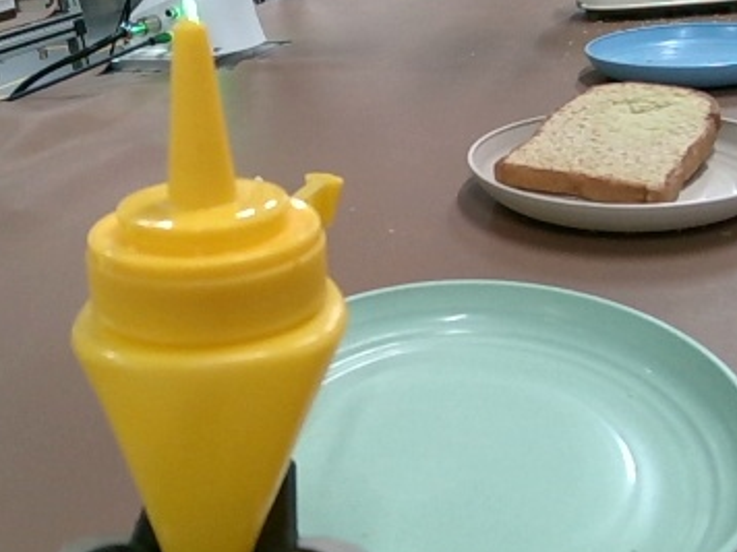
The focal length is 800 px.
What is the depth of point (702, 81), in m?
0.713
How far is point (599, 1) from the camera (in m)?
1.080
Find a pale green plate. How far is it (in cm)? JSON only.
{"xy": [535, 439], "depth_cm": 30.3}
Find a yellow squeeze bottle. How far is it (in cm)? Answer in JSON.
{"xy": [208, 331], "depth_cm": 10.9}
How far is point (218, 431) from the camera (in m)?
0.112
